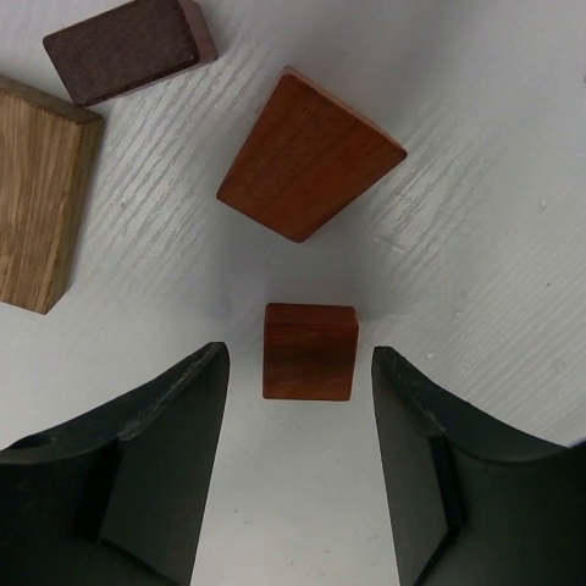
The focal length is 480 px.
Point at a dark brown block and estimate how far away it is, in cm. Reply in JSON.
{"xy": [142, 42], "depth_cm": 9.4}
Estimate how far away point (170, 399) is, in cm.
9.7
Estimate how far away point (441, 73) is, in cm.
12.7
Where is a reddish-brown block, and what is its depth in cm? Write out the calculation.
Position in the image: (310, 348)
Edge pixels: (309, 399), (312, 305)
Size in pixels = sqrt((312 - 309)^2 + (399 - 305)^2) = 94 px
Actual size ≈ 3.1 cm
Depth = focal length * actual size / size in pixels = 480 * 3.1 / 94 = 15.8 cm
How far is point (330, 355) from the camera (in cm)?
15.1
